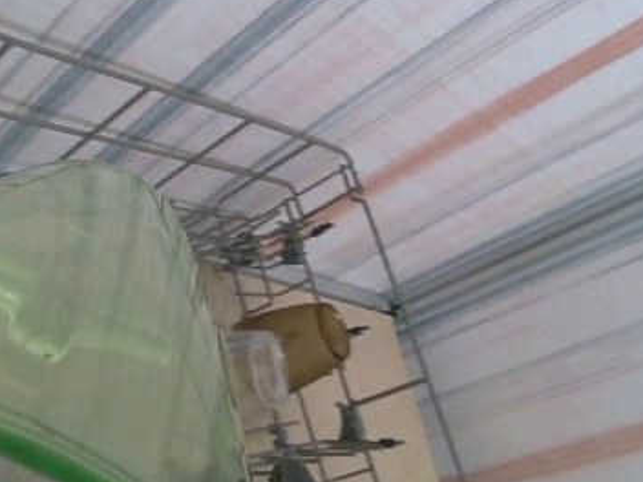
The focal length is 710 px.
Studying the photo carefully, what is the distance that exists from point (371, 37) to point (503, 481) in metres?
0.618

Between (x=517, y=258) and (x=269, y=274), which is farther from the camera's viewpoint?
(x=517, y=258)

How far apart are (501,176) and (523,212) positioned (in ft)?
0.370

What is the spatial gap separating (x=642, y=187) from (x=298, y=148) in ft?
1.486

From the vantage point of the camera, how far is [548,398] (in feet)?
3.008

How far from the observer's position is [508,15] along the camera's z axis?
1.879 ft

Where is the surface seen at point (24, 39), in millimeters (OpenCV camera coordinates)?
(-201, -137, 462)

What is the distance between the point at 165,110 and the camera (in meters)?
0.564

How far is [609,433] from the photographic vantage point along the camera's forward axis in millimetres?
870

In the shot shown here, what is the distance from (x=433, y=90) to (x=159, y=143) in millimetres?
242

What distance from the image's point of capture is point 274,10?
0.502 m

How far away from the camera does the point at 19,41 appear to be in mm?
454

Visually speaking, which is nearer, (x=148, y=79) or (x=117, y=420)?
(x=117, y=420)

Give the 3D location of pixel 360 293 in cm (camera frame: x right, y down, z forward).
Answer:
(5.1, 7.1, 97.9)

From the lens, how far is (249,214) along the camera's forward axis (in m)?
0.727

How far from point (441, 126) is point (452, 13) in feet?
0.494

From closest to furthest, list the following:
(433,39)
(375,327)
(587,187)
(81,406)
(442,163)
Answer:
(81,406) → (433,39) → (442,163) → (587,187) → (375,327)

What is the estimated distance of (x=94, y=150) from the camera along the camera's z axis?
579 millimetres

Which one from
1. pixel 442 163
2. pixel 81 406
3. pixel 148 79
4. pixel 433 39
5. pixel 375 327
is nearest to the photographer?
pixel 81 406

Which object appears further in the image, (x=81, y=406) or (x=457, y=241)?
(x=457, y=241)

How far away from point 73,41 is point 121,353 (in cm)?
44.0

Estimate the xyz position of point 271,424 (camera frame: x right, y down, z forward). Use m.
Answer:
(-0.046, 0.164, 0.636)

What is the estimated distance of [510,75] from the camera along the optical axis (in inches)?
25.41
